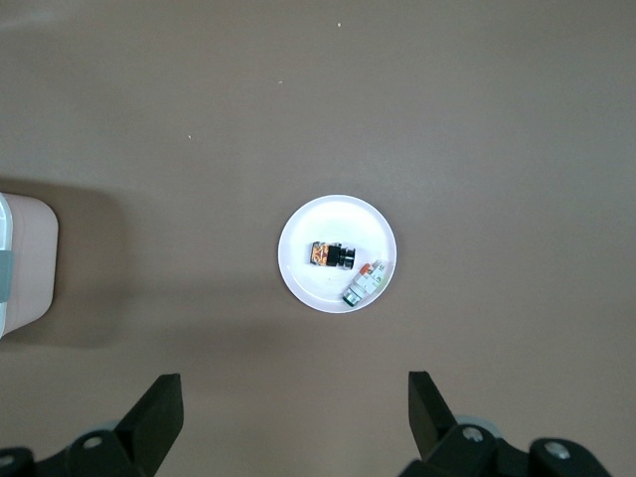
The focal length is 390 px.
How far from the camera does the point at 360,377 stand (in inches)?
24.66

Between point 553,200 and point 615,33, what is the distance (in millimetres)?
279

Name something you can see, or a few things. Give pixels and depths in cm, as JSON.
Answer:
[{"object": "white-grey block", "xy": [365, 285], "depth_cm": 58.3}, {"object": "small white plate", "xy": [338, 214], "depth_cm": 61.0}, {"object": "orange switch", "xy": [330, 254], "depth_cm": 58.8}]

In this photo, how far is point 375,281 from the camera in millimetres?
582

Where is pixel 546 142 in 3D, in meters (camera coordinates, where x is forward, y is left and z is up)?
(0.612, -0.362, 0.157)

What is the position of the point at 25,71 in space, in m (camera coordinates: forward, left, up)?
(0.600, 0.464, 0.266)

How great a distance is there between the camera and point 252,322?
24.45 inches

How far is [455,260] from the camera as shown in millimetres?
619

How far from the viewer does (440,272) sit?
0.62 meters

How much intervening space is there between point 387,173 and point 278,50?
10.16 inches

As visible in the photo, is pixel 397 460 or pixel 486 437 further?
pixel 397 460

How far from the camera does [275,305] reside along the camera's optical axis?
620 millimetres

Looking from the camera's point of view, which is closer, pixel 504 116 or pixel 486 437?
pixel 486 437

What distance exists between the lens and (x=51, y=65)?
60.0 cm

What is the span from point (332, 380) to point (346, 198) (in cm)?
29.6

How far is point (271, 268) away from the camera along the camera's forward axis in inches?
24.31

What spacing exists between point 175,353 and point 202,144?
0.34 metres

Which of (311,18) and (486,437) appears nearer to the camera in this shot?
(486,437)
